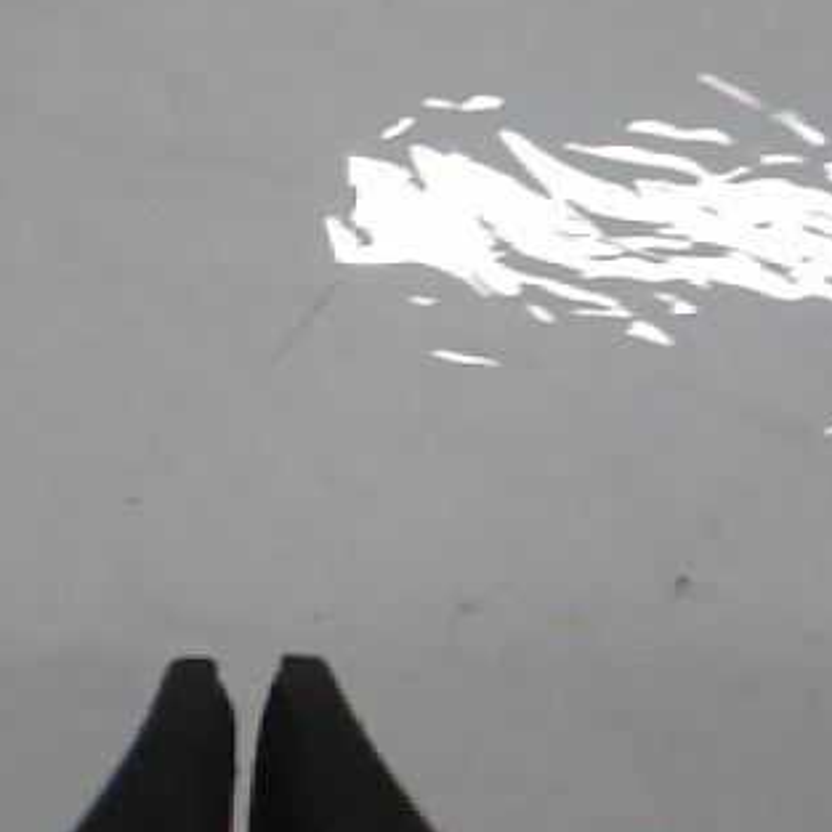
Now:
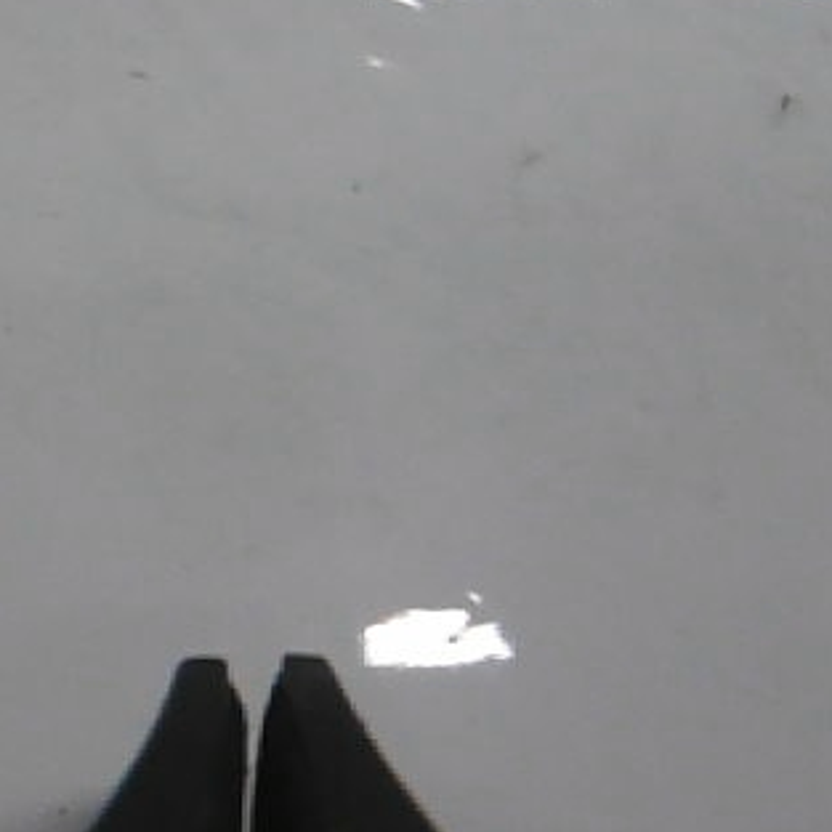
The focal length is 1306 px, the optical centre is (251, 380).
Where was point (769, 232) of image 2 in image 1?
[667, 695]
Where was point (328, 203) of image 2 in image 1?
[289, 630]
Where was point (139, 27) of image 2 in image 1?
[139, 461]
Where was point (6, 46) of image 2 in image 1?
[23, 467]
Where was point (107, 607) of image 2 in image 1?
out of view
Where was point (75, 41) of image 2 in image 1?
[83, 468]
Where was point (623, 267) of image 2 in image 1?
[541, 714]
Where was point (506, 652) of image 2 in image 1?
out of view
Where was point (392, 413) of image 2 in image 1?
out of view
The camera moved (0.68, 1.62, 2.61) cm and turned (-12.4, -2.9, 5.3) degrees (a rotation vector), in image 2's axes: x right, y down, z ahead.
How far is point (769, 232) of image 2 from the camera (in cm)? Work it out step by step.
Match in image 1: (667, 695)
Lens distortion: small
With the camera's turn undone = (667, 695) rotated by (12.4, 2.9, -5.3) degrees = (744, 368)
Disparity in y = 368 - 232 = 136 px
Pixels from centre = 368 - 380 = -12 px
Depth = (focal length * move down - pixels from centre * move ahead) / disparity = (1306 * 1.62 - (-12) * 2.61) / 136 = (2115.72 - (-31.32)) / 136 = 2147.04 / 136 = 15.8 cm
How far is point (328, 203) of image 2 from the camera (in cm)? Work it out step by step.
Match in image 1: (289, 630)
Lens distortion: small
With the camera's turn undone = (289, 630) rotated by (12.4, 2.9, -5.3) degrees = (364, 337)
Disparity in y = 337 - 203 = 134 px
Pixels from centre = 337 - 380 = -43 px
Depth = (focal length * move down - pixels from centre * move ahead) / disparity = (1306 * 1.62 - (-43) * 2.61) / 134 = (2115.72 - (-112.23)) / 134 = 2227.95 / 134 = 16.6 cm
